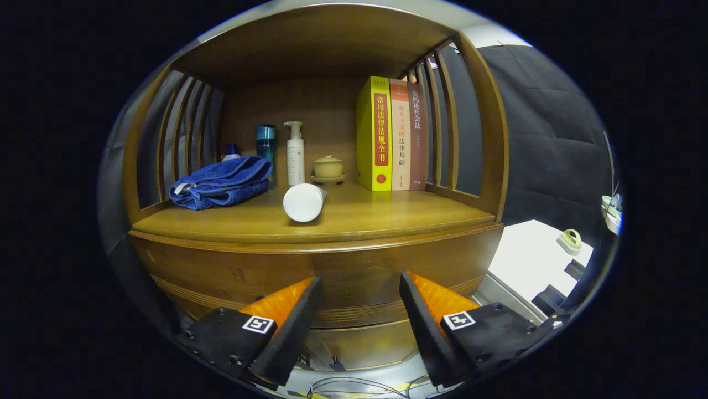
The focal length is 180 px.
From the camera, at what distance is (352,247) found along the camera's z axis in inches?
5.48

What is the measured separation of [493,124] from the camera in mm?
154

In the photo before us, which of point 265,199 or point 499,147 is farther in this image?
point 265,199

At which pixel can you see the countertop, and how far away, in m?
(387, 213), 0.202 m

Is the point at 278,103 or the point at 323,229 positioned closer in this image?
the point at 323,229

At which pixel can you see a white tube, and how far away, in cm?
[303, 202], 15.9 cm

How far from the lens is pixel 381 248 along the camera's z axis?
0.14 meters

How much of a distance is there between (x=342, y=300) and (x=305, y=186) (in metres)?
0.13

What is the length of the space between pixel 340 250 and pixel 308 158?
384 millimetres

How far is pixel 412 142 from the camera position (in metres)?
0.32

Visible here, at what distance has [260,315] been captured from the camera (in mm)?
75

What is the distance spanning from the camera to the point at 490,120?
157mm

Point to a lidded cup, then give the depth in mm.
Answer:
(329, 167), 401 mm

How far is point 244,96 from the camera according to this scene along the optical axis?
35.9cm

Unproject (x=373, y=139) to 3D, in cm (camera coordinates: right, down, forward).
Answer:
(2.7, -14.3, 31.4)

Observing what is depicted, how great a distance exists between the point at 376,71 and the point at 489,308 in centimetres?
59.0

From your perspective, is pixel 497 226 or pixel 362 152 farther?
pixel 362 152

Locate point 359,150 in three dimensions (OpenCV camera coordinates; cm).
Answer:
(0.2, -15.6, 42.0)

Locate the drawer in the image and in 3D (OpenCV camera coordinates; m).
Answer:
(359, 277), at (0.001, 0.070, 0.146)

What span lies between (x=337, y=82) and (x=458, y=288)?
607 mm

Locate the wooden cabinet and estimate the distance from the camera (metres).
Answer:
(222, 266), 0.125 metres

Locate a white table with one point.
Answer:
(531,257)

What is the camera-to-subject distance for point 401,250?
0.15 meters
